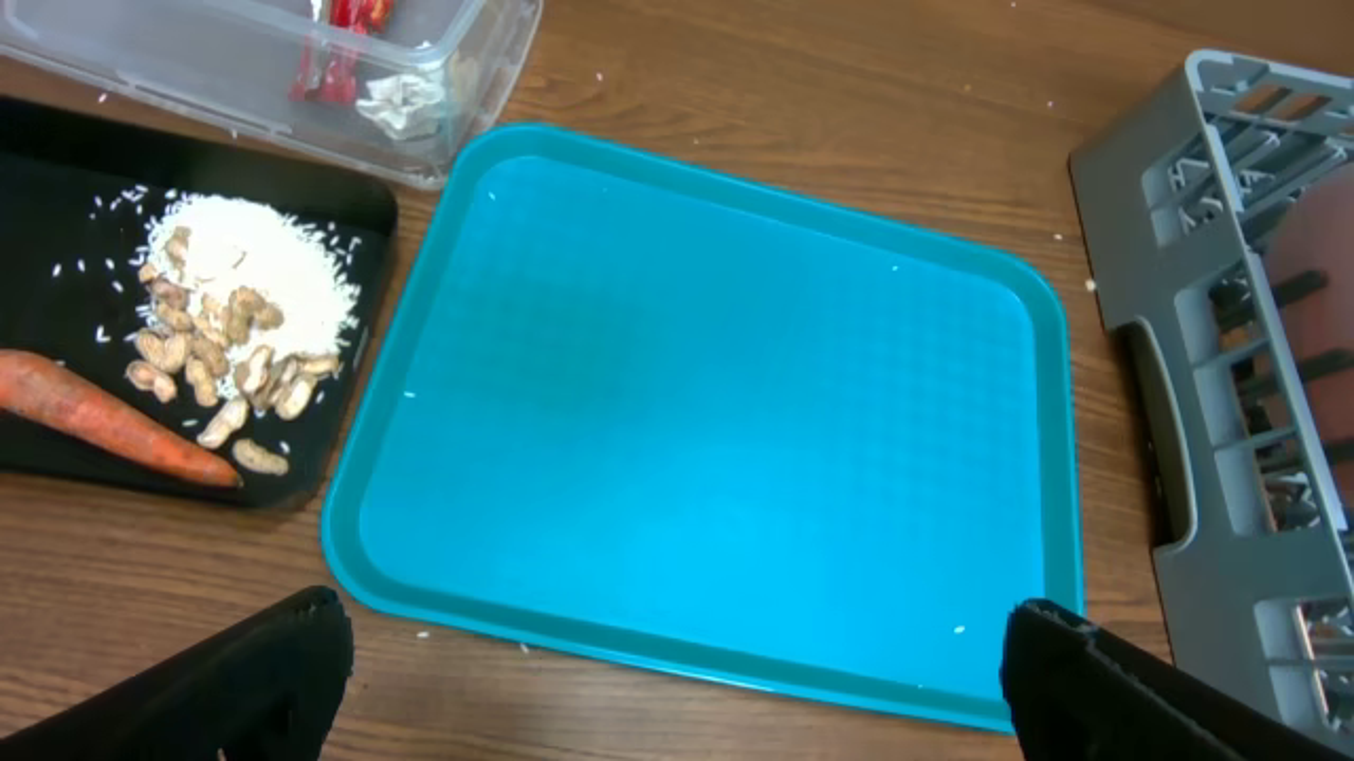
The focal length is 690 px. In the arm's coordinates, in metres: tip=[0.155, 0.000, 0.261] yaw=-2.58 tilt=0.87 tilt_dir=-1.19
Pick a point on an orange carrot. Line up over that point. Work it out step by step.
Orange carrot: pixel (49, 394)
Spot straight below the gripper: (564, 652)
Error right in the picture: about -0.238 m
Error up in the picture: about 0.104 m
Picture right, in the arm's axes = (cos(yaw), sin(yaw)) = (cos(-2.58), sin(-2.58)) = (-0.846, -0.533)
Picture up, in the arm's axes = (-sin(yaw), cos(yaw)) = (0.533, -0.846)
Move = error right * picture right + error up * picture up = -0.238 * (-0.846, -0.533) + 0.104 * (0.533, -0.846) = (0.257, 0.039) m
Target = tip + move = (0.155, 0.000) + (0.257, 0.039) = (0.412, 0.039) m
Length of the move = sqrt(0.257^2 + 0.039^2) = 0.260 m
Lined up before moving (within 0.02 m)? 0.260 >= 0.02, so no
